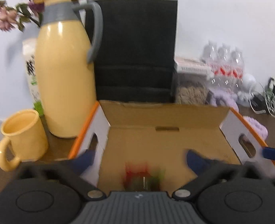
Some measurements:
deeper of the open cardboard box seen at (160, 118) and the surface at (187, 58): The surface at (187, 58)
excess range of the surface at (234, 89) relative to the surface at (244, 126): 24.6 cm
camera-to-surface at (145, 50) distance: 38.2 cm
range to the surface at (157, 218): 4.5 cm
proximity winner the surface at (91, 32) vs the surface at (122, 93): The surface at (91, 32)
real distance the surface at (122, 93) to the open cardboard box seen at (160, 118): 15.4 cm
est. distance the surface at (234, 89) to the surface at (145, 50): 40.4 cm
